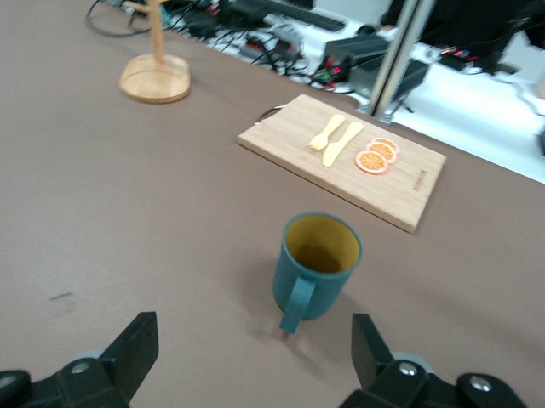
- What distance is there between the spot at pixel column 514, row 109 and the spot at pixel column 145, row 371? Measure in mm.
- About 1124 mm
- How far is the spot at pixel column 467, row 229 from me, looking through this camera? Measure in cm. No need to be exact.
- About 52 cm
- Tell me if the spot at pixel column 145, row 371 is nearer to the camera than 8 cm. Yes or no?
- No
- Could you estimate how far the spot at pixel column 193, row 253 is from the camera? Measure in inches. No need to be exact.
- About 16 in
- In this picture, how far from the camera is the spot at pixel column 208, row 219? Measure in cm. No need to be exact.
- About 46 cm
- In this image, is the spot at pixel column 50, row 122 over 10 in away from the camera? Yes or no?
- Yes
